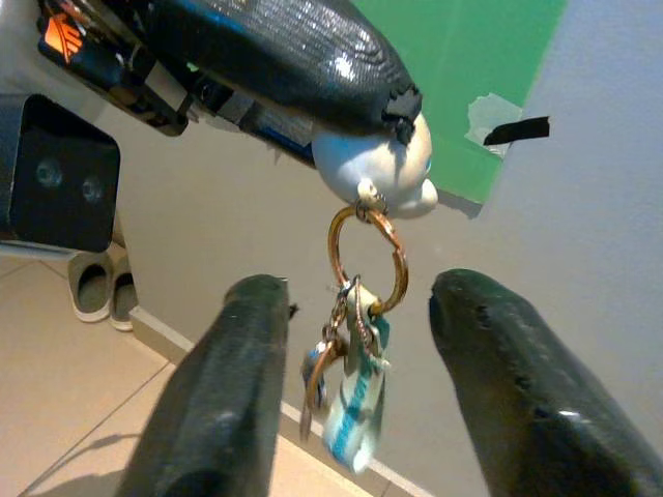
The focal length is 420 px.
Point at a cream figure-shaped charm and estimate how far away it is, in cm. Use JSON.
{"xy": [363, 168], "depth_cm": 10.1}
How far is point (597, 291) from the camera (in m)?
0.411
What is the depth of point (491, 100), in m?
0.375
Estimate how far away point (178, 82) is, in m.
0.129
